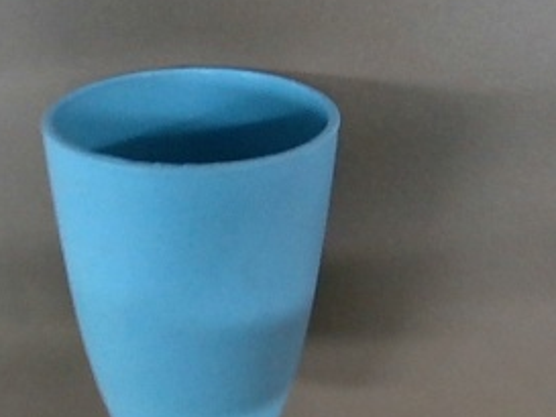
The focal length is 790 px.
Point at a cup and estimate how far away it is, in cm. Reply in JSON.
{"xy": [192, 171], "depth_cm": 18.3}
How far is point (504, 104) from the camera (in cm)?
23.3
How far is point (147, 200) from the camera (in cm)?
18.7
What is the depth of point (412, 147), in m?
0.243
